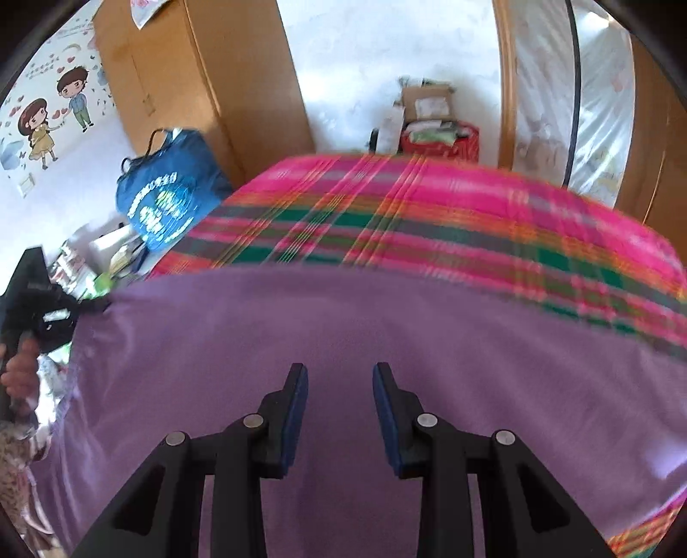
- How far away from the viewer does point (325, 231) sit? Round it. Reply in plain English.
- It's about 26cm away.
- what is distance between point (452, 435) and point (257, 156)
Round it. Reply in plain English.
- Around 115cm.
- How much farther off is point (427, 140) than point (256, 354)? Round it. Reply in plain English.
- About 62cm.
